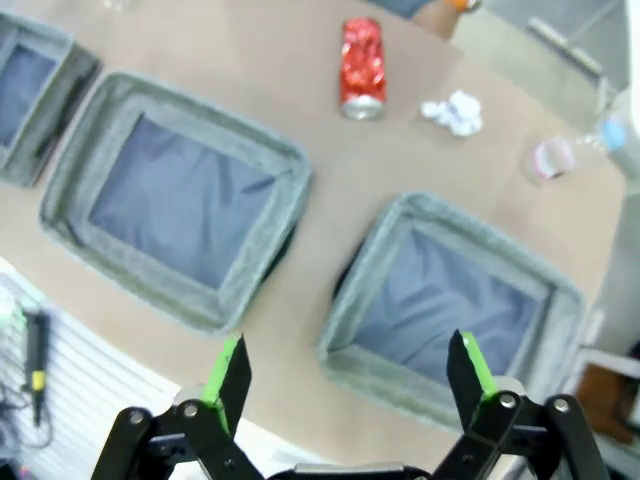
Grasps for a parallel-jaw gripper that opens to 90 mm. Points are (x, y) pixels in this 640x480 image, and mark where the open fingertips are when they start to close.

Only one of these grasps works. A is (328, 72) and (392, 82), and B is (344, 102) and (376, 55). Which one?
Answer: A

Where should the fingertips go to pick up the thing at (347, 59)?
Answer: [[331, 67], [387, 70]]

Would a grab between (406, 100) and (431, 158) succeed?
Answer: No

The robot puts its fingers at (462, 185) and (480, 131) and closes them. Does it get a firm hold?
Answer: No

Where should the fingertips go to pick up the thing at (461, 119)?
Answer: [[439, 92], [467, 147]]

